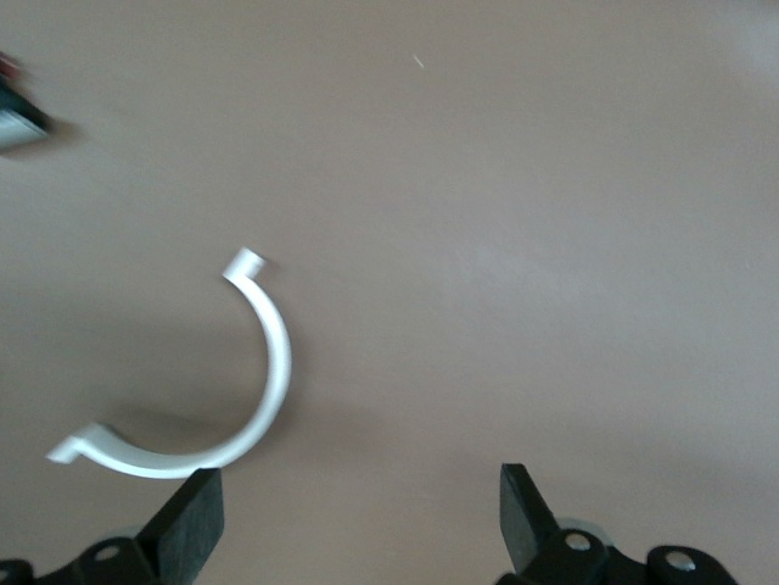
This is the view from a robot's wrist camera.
the white curved strip at [95, 441] left/right from fingers	left: 200 mm
the white curved strip at [95, 441] forward separation from the jaw tips along the gripper's pointing direction	162 mm
